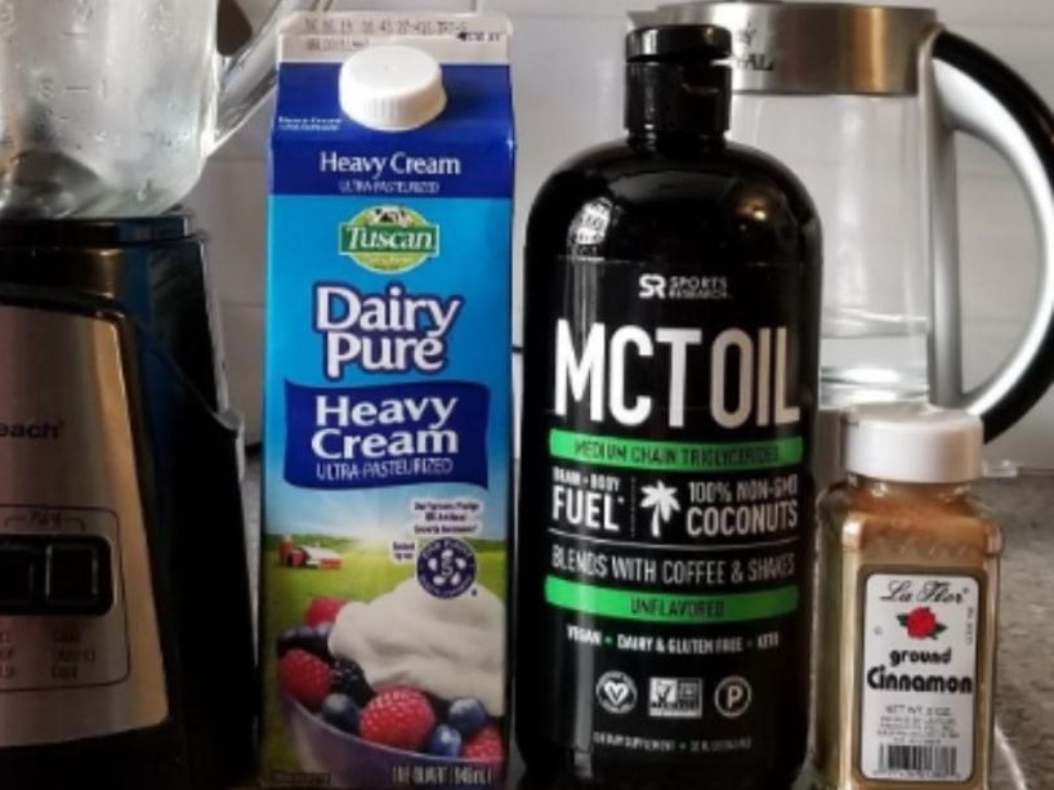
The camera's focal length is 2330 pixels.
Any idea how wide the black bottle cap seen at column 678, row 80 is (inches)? 1.2 in or so.
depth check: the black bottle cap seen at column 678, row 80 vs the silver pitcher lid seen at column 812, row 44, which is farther The silver pitcher lid is further.
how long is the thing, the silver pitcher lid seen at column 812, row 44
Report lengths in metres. 0.109 m, roughly.
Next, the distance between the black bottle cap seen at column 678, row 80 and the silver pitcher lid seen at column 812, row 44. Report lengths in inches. It's about 9.3 in.
